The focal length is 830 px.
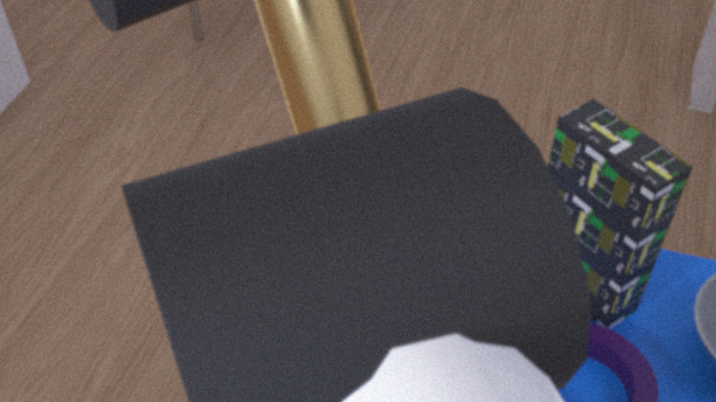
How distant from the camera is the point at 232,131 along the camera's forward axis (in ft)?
6.320

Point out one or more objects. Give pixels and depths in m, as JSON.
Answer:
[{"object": "box", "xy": [615, 203], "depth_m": 0.635}]

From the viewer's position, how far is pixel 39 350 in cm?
150.9

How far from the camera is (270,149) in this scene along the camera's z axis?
24.4 centimetres

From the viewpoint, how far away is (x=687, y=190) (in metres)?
1.776

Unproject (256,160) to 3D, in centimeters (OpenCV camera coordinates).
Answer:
(-2.9, -1.2, 23.7)

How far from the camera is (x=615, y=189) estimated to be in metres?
0.628

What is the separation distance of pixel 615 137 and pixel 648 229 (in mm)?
73

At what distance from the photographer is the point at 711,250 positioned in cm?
166.1

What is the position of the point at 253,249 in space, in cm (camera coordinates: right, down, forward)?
(-2.6, 1.2, 21.0)

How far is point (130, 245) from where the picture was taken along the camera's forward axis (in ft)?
5.531

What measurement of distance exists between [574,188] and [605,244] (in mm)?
51

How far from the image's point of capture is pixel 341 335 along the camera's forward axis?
210 mm
